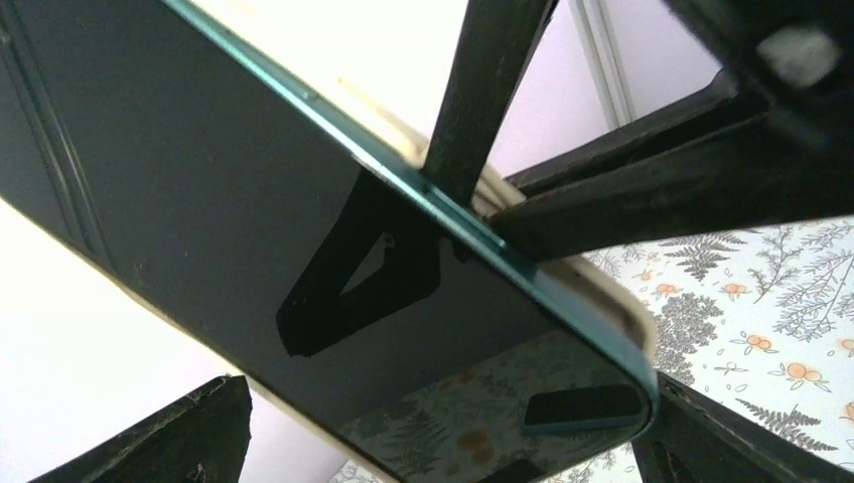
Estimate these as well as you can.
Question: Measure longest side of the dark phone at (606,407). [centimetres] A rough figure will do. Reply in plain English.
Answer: In the real world, the longest dimension of the dark phone at (606,407) is about 2 cm.

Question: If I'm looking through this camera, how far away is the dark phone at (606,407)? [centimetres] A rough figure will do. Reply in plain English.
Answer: The dark phone at (606,407) appears at a camera distance of 8 cm.

